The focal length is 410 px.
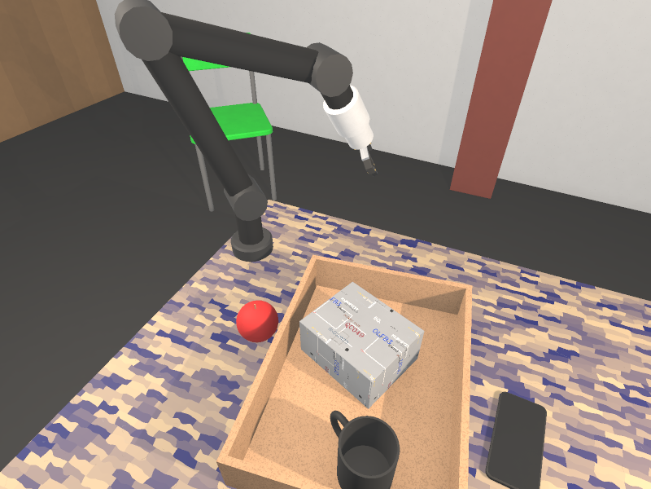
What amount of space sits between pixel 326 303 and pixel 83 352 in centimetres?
144.7

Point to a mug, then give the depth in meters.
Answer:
(365,452), 0.585 meters

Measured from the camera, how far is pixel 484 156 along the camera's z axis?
240.4 centimetres

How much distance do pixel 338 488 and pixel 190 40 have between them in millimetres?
660

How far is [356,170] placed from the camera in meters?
2.811

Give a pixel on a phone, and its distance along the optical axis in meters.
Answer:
[517, 443], 0.593 meters

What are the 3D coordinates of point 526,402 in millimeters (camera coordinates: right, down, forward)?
(312, 245, 642)

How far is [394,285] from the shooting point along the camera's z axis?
2.560 feet

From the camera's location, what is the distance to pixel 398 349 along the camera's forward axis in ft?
2.069

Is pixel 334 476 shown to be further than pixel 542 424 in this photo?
No

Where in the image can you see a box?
(360,342)

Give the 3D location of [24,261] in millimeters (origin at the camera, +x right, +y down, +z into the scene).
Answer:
(-1541, 86, 2114)

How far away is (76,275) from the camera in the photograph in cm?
203.3

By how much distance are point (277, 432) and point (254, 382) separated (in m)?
0.087

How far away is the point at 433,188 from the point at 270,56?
7.021ft

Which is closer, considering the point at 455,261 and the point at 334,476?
the point at 334,476

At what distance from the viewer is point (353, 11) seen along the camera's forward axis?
8.363ft

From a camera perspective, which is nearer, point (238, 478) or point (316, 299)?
point (238, 478)

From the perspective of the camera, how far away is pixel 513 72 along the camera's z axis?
2091mm

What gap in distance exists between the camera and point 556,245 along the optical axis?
2212mm
